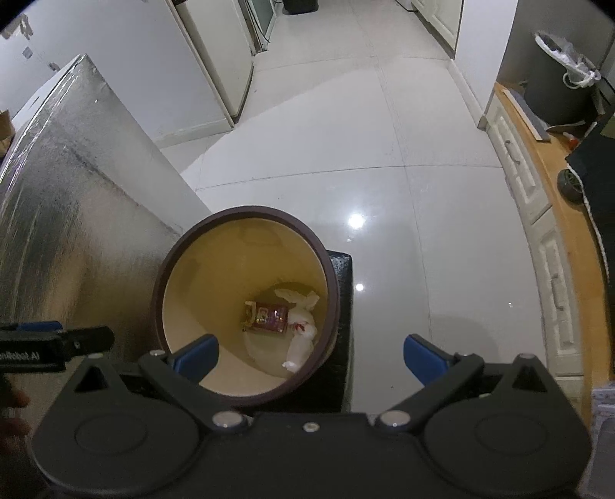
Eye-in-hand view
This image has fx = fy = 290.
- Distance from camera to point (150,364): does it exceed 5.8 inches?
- No
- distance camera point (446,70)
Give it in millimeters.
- 1083 millimeters
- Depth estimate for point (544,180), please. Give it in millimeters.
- 593 millimeters
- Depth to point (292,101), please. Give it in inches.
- 44 inches
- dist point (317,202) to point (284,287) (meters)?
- 0.46 meters
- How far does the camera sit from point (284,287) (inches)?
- 22 inches
